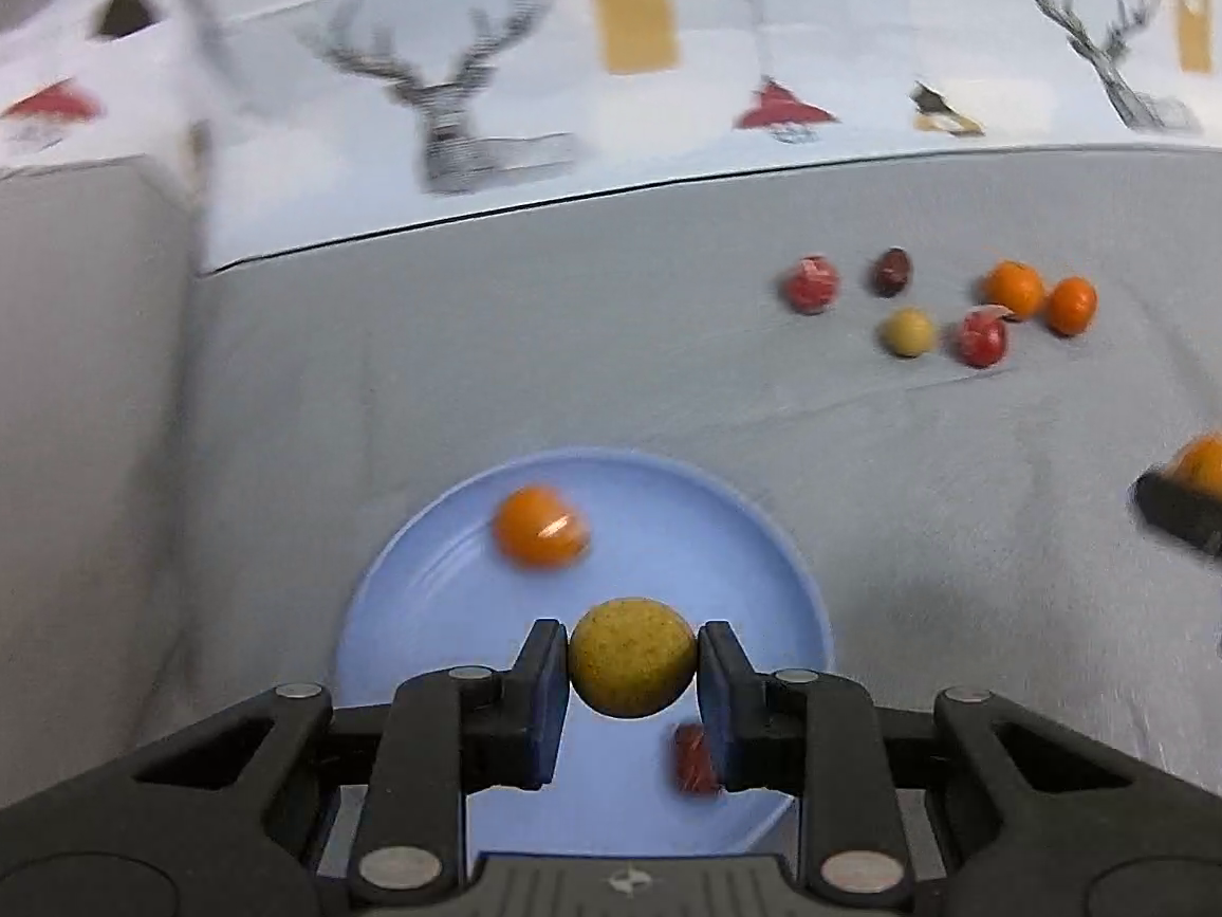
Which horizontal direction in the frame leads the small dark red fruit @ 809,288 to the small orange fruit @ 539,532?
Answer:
Left.
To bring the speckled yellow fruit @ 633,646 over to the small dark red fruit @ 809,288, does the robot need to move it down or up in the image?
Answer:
Up.
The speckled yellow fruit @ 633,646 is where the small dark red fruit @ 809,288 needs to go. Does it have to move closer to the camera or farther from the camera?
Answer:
Closer.
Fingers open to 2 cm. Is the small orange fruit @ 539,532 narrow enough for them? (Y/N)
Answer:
N.
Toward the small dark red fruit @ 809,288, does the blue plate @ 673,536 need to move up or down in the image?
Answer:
Up.
